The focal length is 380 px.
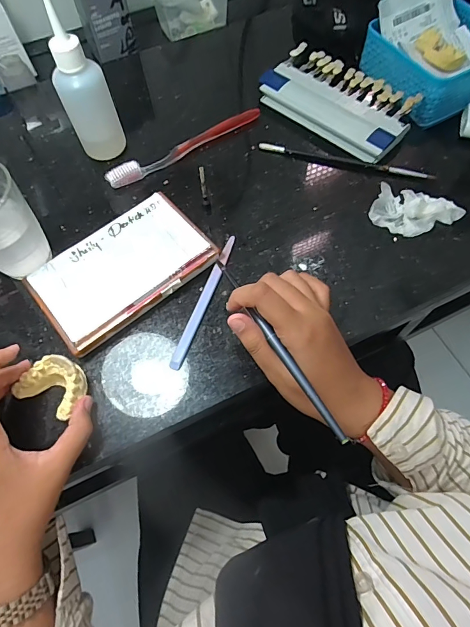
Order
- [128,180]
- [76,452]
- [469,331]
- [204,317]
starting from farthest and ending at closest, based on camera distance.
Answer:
[469,331], [128,180], [204,317], [76,452]

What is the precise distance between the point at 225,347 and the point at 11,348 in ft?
0.528

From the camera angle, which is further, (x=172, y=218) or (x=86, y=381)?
(x=172, y=218)

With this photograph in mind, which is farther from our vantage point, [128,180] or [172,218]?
[128,180]

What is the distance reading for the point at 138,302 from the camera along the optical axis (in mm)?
329

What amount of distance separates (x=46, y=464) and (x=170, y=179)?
0.295 metres

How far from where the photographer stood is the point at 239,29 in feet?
2.143

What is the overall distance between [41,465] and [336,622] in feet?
0.652

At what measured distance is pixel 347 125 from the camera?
1.360ft

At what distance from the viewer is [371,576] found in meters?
0.218

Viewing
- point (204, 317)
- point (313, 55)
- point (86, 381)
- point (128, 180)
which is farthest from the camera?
point (313, 55)

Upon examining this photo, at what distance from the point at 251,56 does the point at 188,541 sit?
0.868 metres

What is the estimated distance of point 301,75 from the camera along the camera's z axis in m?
0.443

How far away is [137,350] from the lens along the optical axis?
1.072ft

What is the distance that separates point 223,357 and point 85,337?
0.376ft

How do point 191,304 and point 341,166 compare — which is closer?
point 191,304

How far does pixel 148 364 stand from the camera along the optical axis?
32.2cm

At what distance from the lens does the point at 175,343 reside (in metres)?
0.329

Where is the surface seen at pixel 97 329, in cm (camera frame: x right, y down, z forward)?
(-11.5, 1.3, 31.8)

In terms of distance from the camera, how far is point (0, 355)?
263 millimetres

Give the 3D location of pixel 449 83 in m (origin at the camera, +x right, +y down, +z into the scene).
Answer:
(0.231, -0.248, 0.412)

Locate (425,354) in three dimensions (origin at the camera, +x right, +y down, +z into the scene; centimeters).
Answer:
(58.4, 12.6, 116.9)

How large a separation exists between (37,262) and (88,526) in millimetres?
847
